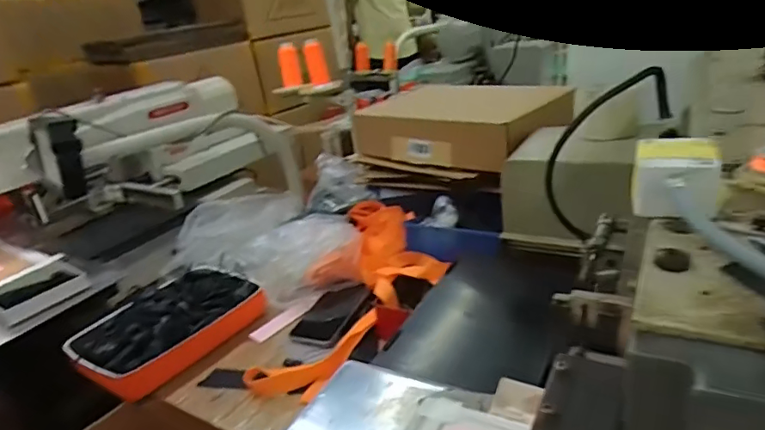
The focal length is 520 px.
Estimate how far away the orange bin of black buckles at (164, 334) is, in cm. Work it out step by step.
Endpoints: (88, 379), (246, 278)
Real span ≈ 29.7 cm
Span in the image = √((246 − 88)² + (379 − 278)²) = 188 px
Distance = focal length × real span / span in the image = 520 × 29.7 / 188 = 82.1 cm
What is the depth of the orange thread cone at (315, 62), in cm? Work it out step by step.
Endpoints: (310, 39), (321, 84)
Real span ≈ 11.8 cm
Span in the image = √((321 − 310)² + (84 − 39)²) = 46 px
Distance = focal length × real span / span in the image = 520 × 11.8 / 46 = 133.4 cm
